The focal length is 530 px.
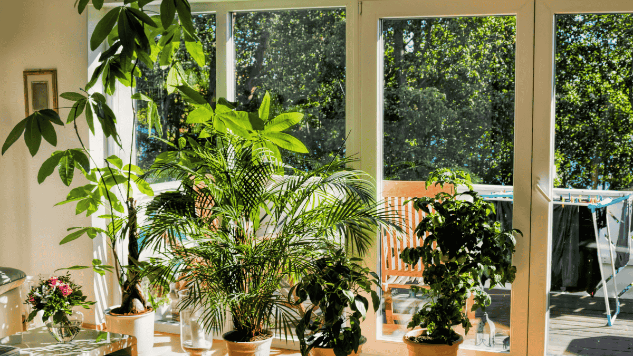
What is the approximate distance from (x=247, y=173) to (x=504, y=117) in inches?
54.8

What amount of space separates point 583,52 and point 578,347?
153 centimetres

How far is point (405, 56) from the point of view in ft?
9.59

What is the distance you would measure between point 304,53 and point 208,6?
696 millimetres

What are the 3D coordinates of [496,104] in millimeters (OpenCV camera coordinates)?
(957, -392, 2803)

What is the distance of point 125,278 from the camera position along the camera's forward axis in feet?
11.0

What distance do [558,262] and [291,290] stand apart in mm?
1453

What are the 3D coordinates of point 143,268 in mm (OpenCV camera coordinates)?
(-814, 424, 2479)

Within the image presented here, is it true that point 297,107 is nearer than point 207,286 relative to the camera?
No

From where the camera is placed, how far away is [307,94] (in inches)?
121

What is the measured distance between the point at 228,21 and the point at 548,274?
2317 mm

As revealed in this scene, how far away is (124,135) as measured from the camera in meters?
3.59

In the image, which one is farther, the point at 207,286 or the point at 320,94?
the point at 320,94

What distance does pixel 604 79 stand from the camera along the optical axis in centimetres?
265

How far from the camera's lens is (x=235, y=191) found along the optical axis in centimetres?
248

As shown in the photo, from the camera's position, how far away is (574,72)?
8.83 feet

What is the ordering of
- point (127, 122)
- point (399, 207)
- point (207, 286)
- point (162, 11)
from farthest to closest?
1. point (127, 122)
2. point (399, 207)
3. point (207, 286)
4. point (162, 11)

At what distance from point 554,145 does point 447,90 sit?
622mm

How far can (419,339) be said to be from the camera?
2648 millimetres

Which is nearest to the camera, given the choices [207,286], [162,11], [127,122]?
[162,11]

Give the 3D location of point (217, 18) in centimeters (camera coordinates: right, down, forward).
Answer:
(-60, -97, 321)

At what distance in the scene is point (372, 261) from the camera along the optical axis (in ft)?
9.85
